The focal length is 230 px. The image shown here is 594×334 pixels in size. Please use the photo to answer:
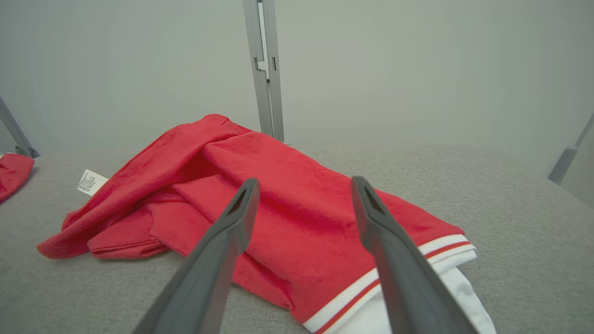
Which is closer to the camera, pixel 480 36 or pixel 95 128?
pixel 480 36

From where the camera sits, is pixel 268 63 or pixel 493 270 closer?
pixel 493 270

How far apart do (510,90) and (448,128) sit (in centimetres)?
18.5

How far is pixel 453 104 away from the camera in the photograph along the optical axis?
66.9cm

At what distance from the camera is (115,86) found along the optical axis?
28.62 inches

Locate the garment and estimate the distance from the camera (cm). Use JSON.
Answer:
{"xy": [287, 185], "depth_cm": 25.0}

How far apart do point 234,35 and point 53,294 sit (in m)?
0.647

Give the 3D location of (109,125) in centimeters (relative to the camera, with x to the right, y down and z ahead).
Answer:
(-67.2, -14.6, 80.2)

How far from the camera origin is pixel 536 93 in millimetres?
629

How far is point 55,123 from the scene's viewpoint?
81.7cm

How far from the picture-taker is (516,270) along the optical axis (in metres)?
0.210

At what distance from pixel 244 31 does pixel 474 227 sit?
0.665 meters

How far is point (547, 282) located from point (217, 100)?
2.557 ft

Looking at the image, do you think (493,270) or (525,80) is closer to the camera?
(493,270)

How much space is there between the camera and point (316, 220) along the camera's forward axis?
0.220m

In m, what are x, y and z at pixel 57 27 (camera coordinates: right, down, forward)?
(-0.724, -0.420, 0.646)

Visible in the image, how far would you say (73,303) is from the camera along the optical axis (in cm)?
19.5

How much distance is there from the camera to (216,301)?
0.064 m
